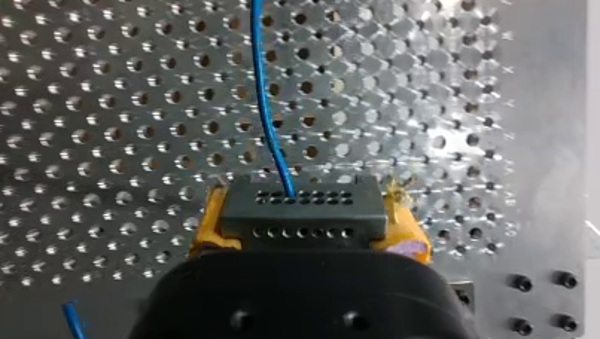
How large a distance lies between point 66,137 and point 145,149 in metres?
0.05

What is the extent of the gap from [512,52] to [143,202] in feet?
0.80

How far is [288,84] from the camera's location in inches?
10.71

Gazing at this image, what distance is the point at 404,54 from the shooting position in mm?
270

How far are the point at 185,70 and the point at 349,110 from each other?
10.2 centimetres

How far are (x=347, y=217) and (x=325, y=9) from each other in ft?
0.61

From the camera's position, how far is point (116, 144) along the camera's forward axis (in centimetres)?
27.7

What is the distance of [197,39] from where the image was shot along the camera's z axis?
26.8cm

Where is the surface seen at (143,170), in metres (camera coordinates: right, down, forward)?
(-0.097, 0.001, 0.279)

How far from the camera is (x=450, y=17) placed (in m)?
0.27

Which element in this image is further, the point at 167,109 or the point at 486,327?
the point at 486,327

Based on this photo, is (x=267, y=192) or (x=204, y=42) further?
(x=204, y=42)

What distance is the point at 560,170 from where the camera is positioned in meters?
0.28

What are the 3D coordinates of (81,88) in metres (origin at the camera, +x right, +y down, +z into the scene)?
(-0.132, -0.049, 0.272)

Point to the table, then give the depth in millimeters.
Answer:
[100, 106], 273 millimeters

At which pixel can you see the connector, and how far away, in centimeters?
(301, 197), 12.6 centimeters

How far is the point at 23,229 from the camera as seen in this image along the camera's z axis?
28.4cm

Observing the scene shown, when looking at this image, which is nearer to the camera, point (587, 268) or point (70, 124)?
point (70, 124)

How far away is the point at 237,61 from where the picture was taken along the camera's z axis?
0.891ft
